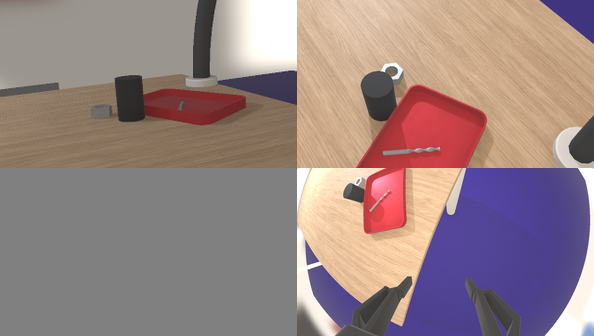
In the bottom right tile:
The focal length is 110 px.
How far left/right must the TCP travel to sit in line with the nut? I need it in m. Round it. Left: 0.31 m.
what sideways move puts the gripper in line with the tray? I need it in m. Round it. Left: 0.16 m.
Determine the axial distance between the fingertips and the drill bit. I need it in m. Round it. 0.13 m.
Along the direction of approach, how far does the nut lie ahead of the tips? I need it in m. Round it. 0.13 m.
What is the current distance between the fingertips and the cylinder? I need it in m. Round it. 0.36 m.
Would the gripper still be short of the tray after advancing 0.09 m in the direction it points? Yep.
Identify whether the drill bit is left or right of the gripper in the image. Left.
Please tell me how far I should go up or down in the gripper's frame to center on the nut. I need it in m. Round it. Up: 0.29 m.
